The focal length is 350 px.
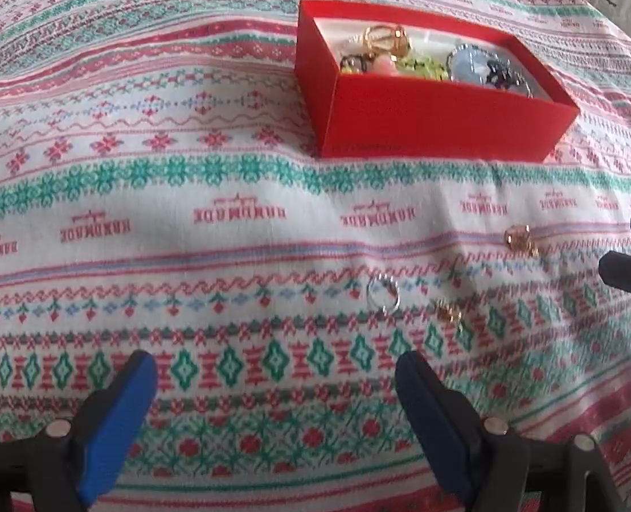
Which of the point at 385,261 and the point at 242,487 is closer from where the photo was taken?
the point at 242,487

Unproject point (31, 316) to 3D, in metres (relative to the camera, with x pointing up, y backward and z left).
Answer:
(-0.027, -0.116, 0.124)

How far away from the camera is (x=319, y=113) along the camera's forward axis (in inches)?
6.79

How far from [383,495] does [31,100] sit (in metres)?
0.298

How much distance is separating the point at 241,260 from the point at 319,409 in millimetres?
68

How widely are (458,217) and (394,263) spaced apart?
0.156 ft

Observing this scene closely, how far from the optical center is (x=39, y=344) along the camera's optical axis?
11.1 centimetres

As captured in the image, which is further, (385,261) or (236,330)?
(385,261)

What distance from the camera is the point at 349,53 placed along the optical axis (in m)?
0.173

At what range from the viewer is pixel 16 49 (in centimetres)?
19.3

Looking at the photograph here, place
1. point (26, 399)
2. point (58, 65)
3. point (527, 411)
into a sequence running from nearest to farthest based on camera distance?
point (26, 399), point (527, 411), point (58, 65)

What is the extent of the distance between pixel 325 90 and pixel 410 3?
253 mm

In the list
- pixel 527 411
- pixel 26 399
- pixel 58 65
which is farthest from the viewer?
pixel 58 65

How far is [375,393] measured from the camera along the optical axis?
12.5 cm

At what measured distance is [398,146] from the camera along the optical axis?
18.2 centimetres

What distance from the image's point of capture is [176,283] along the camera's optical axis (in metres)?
0.137

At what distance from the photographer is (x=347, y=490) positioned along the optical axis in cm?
10.3

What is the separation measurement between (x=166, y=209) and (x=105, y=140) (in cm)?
5.8

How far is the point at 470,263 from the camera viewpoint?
0.161 m

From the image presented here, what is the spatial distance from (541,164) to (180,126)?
0.242 meters

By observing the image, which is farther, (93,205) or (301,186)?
(301,186)

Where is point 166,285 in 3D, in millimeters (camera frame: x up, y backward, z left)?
(-12, -136, 62)

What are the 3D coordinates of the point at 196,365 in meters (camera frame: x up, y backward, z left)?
(-0.041, -0.122, 0.044)
